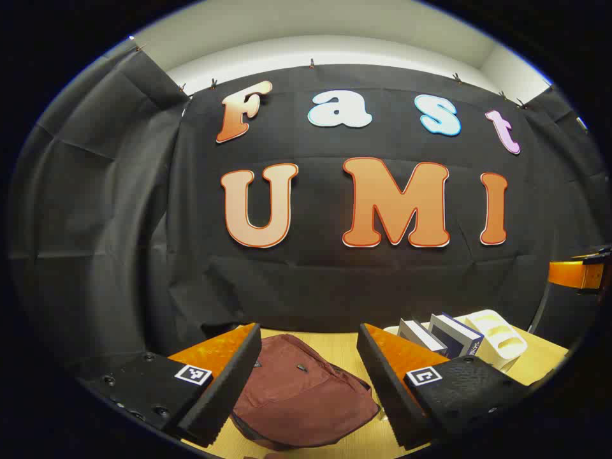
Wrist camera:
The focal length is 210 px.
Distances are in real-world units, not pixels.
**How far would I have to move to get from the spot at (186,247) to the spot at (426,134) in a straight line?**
105.5 cm.

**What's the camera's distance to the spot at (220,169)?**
72.8 cm.

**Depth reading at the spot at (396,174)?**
59.7 cm.

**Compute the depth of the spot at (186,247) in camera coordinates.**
73.2 cm.

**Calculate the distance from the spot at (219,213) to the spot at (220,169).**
19.8 cm.

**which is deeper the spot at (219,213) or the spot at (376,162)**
The spot at (219,213).

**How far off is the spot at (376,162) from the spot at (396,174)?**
8.1 cm.

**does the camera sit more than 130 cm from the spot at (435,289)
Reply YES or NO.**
NO.

